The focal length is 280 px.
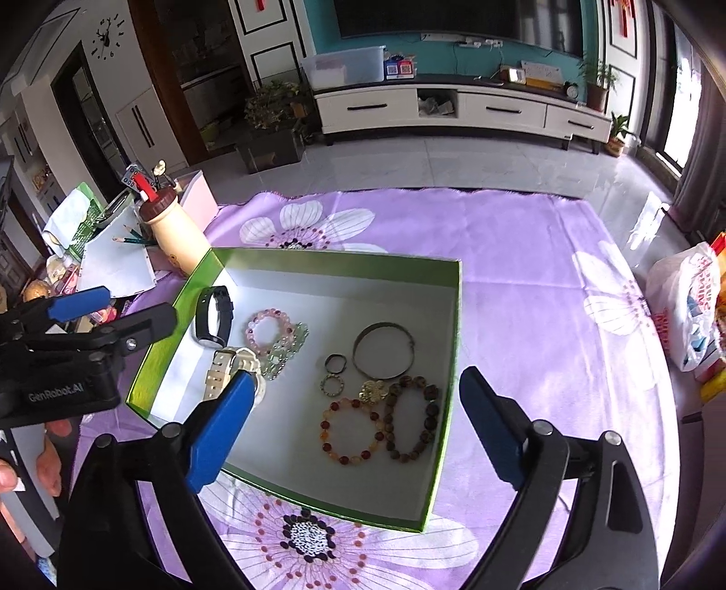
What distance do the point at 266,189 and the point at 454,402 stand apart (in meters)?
1.525

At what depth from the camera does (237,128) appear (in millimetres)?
2511

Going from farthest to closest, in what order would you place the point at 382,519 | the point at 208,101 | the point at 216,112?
the point at 216,112 → the point at 208,101 → the point at 382,519

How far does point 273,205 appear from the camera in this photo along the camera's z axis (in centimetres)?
45.8

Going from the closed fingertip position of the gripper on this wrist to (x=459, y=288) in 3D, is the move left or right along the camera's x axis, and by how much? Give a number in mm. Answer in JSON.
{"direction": "right", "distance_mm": 76}

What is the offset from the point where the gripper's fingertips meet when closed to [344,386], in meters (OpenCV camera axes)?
(-0.014, 0.047, 0.117)

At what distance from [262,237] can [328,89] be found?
1.452m

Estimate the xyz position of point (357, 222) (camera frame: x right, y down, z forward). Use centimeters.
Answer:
(-0.2, -10.3, 38.6)

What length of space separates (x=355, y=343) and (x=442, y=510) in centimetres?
17.6

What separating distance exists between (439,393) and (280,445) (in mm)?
149

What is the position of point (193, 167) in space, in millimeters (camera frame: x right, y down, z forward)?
(-1546, -1193, 2071)

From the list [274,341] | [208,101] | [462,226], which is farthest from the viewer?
[208,101]

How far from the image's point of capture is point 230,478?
0.662ft

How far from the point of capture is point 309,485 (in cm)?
19.3

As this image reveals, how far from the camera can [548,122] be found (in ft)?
3.961

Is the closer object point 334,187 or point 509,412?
point 509,412

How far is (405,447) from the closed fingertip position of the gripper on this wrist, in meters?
0.120

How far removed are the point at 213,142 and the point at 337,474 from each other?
3.184 meters

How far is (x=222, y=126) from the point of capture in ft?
8.177

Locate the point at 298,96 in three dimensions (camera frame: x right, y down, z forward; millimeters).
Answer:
(-384, -1266, 1427)

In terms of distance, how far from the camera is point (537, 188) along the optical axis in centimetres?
111.5

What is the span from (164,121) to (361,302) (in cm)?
267.6

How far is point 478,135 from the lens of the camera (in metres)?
1.452

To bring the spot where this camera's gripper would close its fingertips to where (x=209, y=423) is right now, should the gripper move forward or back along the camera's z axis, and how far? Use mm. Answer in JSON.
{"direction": "back", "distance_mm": 54}

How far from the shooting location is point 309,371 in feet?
0.859

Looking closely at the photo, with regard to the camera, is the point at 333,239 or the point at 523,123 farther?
the point at 523,123

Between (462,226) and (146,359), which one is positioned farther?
(462,226)
